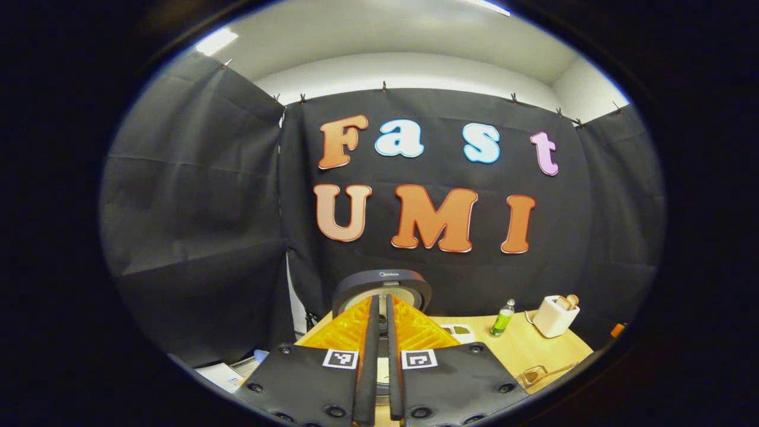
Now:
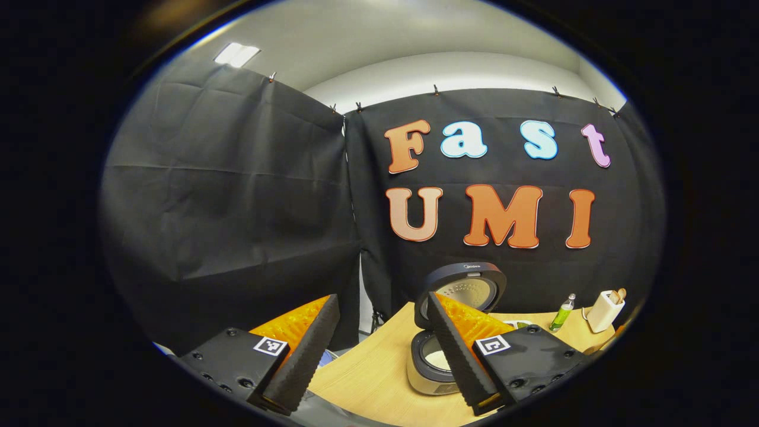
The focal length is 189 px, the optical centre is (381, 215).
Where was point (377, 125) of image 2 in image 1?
[315, 118]
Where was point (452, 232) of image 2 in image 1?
[380, 233]
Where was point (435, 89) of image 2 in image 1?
[383, 85]
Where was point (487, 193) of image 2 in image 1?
[418, 194]
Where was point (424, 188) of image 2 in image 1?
[352, 186]
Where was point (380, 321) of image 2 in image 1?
[314, 322]
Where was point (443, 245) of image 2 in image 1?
[371, 246]
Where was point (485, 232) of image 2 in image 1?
[414, 234]
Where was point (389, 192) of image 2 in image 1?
[317, 188]
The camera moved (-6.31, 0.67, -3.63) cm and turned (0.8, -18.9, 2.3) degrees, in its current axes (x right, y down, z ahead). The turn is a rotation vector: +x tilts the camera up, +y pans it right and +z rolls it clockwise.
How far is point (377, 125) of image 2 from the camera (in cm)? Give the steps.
In image 1: (315, 118)
Lens distortion: too large to triangulate
Depth by eye ≈ 102.4 cm
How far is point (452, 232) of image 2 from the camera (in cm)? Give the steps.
In image 1: (380, 233)
Lens distortion: small
Corrected for the turn = (380, 233) rotated by (-0.8, 18.9, -2.3) degrees = (445, 235)
Disparity in x = 445 − 452 = -7 px, too small to triangulate
Depth by eye ≈ 85.1 cm
